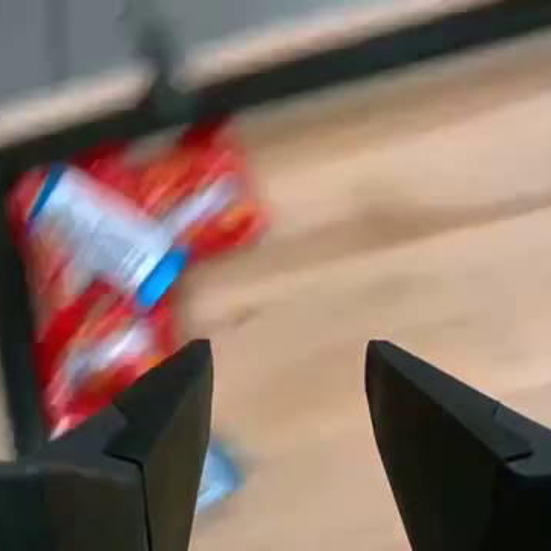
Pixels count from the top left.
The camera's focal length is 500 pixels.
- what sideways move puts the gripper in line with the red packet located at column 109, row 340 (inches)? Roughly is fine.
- left: 3 in
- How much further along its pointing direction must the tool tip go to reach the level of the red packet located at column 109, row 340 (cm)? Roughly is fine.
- 14 cm
